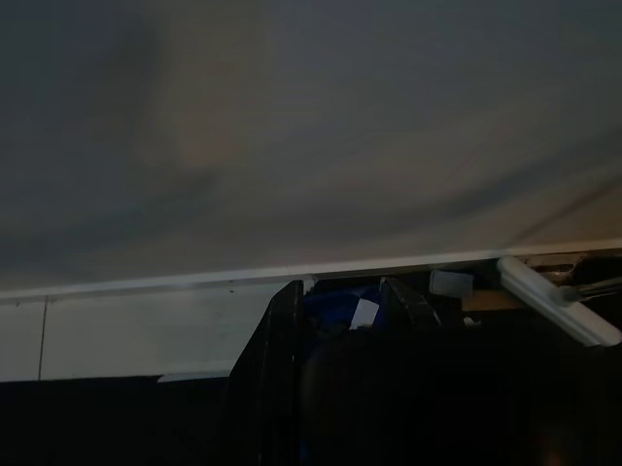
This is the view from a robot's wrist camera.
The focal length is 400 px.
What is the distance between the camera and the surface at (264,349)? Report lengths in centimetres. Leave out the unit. 8.0
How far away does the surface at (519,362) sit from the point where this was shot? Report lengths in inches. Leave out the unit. 2.7
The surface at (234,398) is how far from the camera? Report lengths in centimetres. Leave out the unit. 7.4
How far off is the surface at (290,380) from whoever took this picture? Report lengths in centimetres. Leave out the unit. 7.4
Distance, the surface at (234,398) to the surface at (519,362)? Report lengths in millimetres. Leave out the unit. 52
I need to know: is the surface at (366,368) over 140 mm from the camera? no
